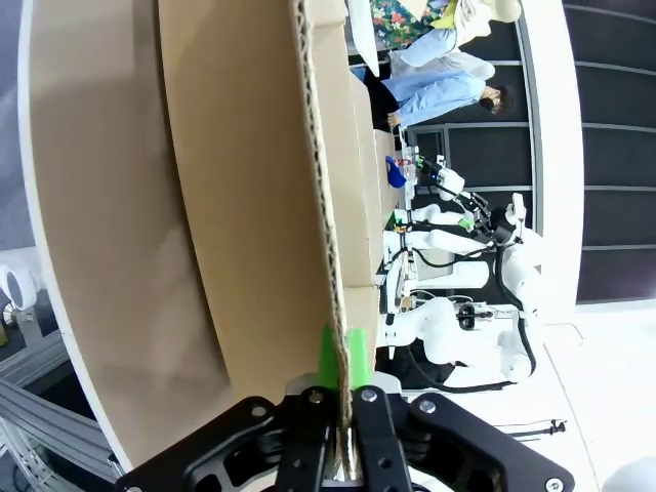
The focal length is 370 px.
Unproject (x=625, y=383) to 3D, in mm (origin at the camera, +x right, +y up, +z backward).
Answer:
(3513, -1558, -3155)

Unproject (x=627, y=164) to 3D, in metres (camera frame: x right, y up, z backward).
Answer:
(4.235, 1.229, -3.910)

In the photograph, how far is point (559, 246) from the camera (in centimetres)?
454.1

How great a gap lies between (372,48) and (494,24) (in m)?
3.910

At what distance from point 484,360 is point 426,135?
13.517 feet

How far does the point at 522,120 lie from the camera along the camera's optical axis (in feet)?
14.095

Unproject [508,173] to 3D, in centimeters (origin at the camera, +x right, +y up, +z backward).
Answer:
(247.8, 106.4, -459.5)

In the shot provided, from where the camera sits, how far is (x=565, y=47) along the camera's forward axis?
365.2 cm

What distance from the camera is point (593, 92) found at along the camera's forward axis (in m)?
3.784

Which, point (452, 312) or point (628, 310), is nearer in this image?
point (452, 312)

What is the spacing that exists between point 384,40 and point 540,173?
3.534 meters

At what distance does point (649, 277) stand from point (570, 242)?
1.723 m

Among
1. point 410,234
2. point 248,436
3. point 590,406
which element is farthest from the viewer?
point 590,406

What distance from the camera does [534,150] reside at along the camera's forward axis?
4359 mm

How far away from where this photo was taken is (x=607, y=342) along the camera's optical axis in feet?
12.894

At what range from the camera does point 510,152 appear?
176.69 inches

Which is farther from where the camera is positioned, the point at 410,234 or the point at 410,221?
the point at 410,221

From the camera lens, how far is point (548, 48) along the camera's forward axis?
12.215 ft

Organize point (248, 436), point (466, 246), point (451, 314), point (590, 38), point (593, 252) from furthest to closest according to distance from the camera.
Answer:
point (593, 252) > point (590, 38) > point (466, 246) > point (451, 314) > point (248, 436)

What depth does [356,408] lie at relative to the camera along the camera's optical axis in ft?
0.341

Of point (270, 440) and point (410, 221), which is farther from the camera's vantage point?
point (410, 221)

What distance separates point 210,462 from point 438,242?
232.8 centimetres

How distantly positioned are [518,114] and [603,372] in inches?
138.13
